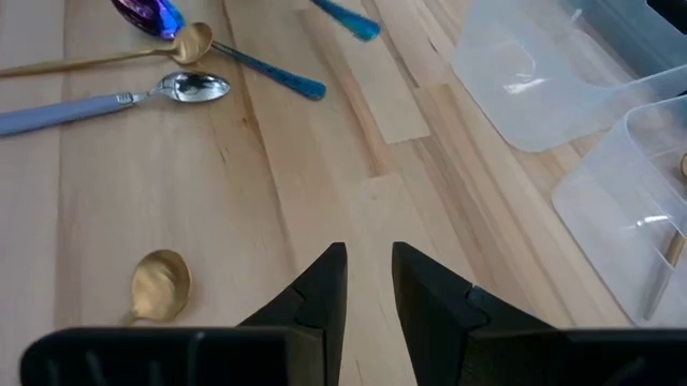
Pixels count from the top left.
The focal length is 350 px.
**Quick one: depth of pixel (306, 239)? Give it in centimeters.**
23.1 centimeters

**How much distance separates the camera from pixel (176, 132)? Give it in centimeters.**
26.0 centimeters

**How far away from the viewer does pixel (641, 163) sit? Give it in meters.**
0.202 meters

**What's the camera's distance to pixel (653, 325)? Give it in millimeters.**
228 millimeters

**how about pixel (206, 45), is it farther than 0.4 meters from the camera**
nope

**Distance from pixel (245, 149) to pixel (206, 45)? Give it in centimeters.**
11.3 centimeters

